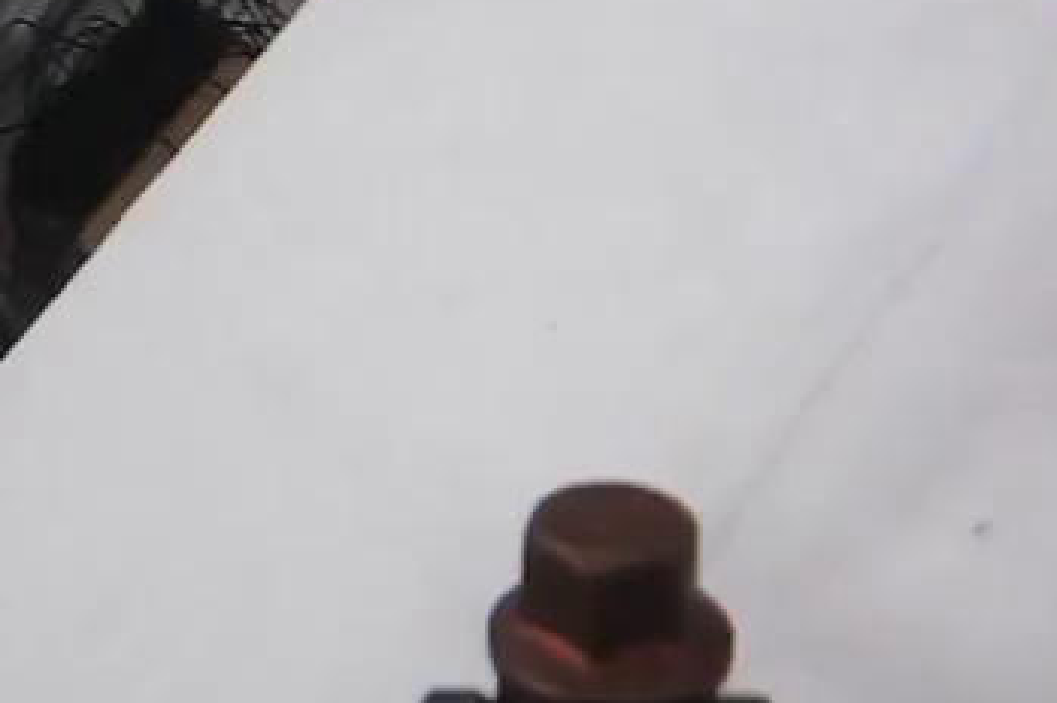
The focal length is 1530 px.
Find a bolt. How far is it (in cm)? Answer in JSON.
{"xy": [610, 619], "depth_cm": 10.1}
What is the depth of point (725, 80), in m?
0.512
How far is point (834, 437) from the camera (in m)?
0.414
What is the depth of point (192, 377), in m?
0.541
